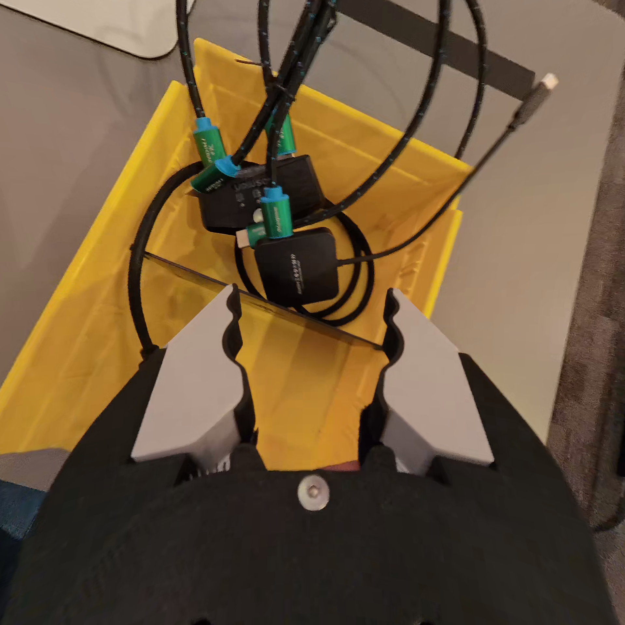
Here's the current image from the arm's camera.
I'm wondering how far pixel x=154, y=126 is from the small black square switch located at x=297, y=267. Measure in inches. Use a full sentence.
The 3D distance between the small black square switch located at x=297, y=267 and pixel x=154, y=126 comes to 4.9 inches.
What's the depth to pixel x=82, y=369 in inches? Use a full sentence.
In camera coordinates, pixel x=82, y=369 has a depth of 7.1 inches.
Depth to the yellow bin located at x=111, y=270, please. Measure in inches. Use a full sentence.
The distance between the lens and the yellow bin located at x=111, y=270 is 6.8 inches.
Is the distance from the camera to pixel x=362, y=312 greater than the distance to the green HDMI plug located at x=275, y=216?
yes
